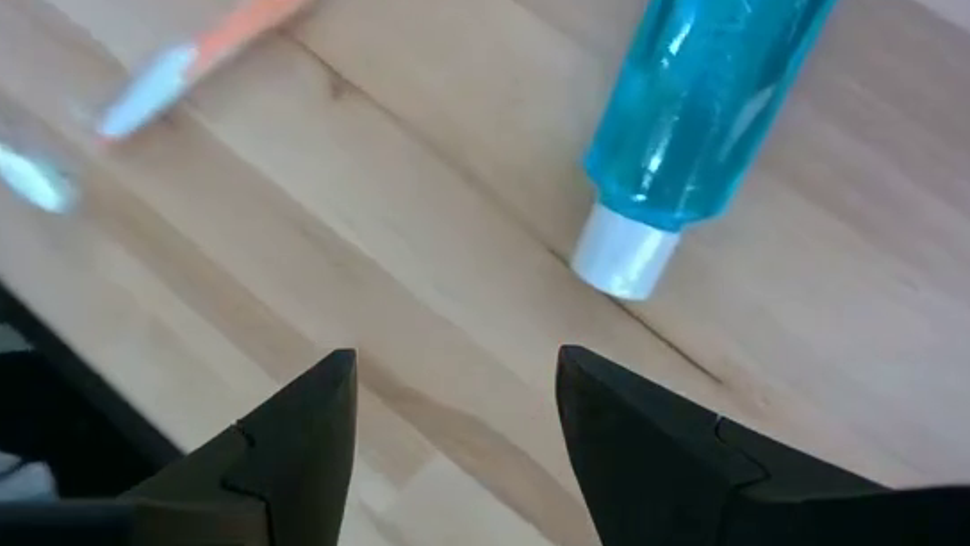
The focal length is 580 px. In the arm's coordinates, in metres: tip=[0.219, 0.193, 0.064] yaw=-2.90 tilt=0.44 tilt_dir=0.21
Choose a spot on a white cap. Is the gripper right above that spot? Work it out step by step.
White cap: at (624, 254)
Going straight down, the gripper lands at: (552, 264)
Gap right in the image ≈ 0.021 m
Gap up in the image ≈ 0.011 m
Image right, in the arm's axes = (cos(yaw), sin(yaw)) = (cos(-2.90), sin(-2.90)) = (-0.971, -0.239)
Image up, in the arm's axes = (-sin(yaw), cos(yaw)) = (0.239, -0.971)
Move = gap right · image right + gap up · image up = 0.021 · (-0.971, -0.239) + 0.011 · (0.239, -0.971) = (-0.018, -0.016) m
Goal = tip + move = (0.219, 0.193) + (-0.018, -0.016) = (0.201, 0.177) m
Distance to move = √((-0.018)² + (-0.016)²) = 0.024 m
Lined up (within 0.02 m)? 0.024 ≥ 0.02, so no
